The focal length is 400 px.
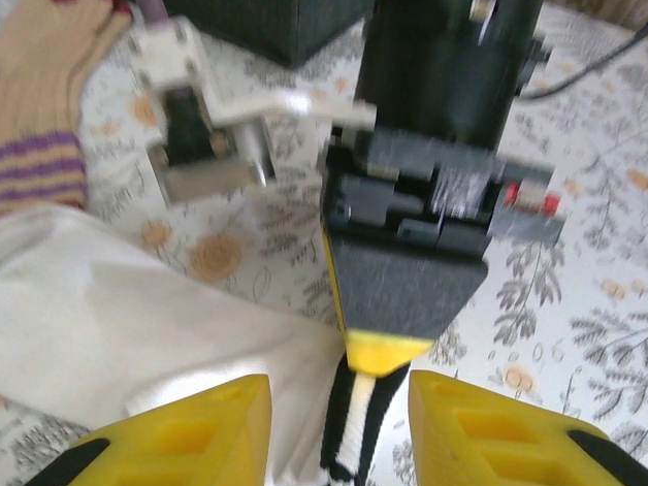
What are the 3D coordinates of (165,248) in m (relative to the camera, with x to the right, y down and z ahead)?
(-0.088, 0.003, 0.225)

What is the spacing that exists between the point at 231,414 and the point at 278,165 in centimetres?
21.9

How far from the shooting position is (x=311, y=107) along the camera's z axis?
126 mm

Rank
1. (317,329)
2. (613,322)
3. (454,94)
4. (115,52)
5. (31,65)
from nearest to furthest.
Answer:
(454,94), (317,329), (613,322), (31,65), (115,52)

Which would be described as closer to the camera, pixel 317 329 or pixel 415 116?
pixel 415 116

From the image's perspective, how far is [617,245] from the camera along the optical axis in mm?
267

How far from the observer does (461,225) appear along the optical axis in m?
0.140

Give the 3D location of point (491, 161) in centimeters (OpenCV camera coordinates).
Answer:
(4.6, -2.2, 10.9)

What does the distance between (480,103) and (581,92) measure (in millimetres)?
347

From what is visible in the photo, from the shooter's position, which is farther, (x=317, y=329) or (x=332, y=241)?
(x=317, y=329)

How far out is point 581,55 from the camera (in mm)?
439

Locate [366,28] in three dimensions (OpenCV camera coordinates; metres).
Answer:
(0.016, -0.078, 0.145)

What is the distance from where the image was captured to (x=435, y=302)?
145 mm

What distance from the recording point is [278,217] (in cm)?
24.8

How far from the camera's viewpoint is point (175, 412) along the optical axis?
0.249 ft

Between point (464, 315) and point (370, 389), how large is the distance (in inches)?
3.56

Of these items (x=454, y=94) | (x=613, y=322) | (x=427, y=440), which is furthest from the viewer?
(x=613, y=322)

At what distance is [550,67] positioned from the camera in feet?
1.354

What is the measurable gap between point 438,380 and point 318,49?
1.156 ft

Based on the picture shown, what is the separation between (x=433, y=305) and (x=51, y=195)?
0.695 feet

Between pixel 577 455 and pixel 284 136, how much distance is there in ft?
0.883

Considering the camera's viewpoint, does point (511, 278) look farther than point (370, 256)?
Yes

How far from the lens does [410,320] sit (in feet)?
0.480
